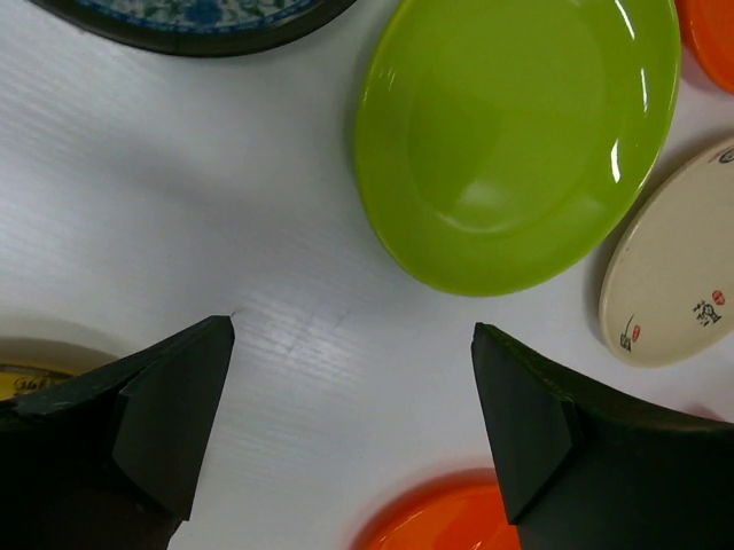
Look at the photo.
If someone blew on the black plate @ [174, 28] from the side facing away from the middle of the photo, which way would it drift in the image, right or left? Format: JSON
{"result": "right"}
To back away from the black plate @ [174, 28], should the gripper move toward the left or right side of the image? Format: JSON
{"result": "right"}
